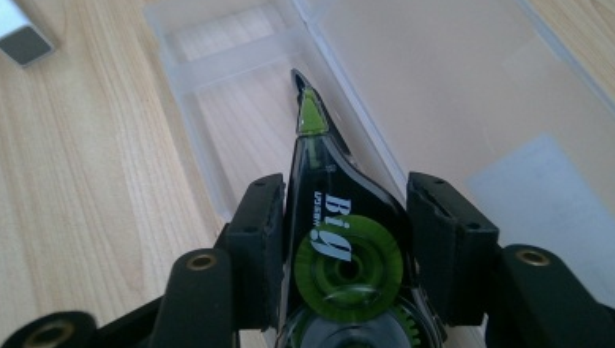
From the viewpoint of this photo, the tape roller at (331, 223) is 8.9 cm away.
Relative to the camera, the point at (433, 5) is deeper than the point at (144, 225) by 4.7 cm.
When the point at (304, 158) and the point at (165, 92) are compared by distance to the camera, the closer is the point at (304, 158).
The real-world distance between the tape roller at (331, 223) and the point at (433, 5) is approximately 17.5 cm.
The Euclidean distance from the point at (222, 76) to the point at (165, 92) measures 3.0 cm.
